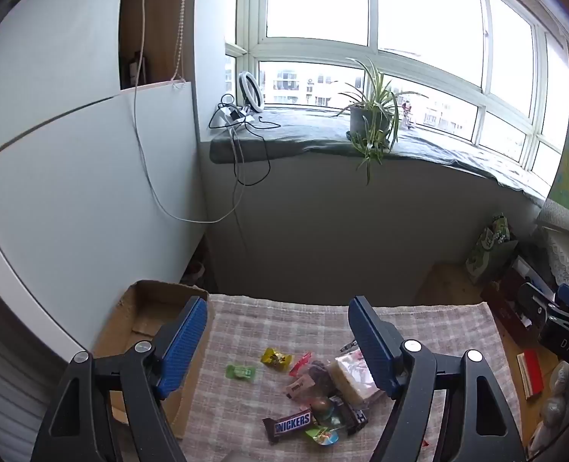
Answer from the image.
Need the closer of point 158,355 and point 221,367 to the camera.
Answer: point 158,355
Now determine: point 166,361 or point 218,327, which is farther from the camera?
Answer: point 218,327
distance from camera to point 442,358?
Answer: 6.5cm
